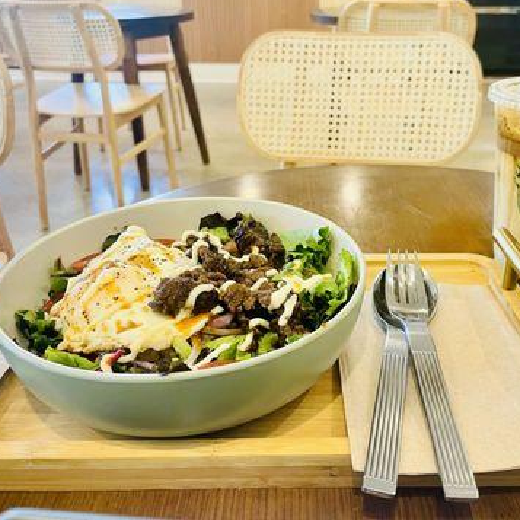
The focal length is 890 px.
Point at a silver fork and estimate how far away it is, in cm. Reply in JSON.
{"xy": [430, 373], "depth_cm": 50.9}
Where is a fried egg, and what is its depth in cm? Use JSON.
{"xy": [124, 299], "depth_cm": 50.3}
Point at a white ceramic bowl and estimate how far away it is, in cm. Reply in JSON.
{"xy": [172, 389], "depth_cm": 43.8}
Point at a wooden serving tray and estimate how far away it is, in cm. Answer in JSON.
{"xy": [211, 459], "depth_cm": 46.0}
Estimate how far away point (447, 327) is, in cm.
56.7
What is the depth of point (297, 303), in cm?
50.6
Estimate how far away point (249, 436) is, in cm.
48.2
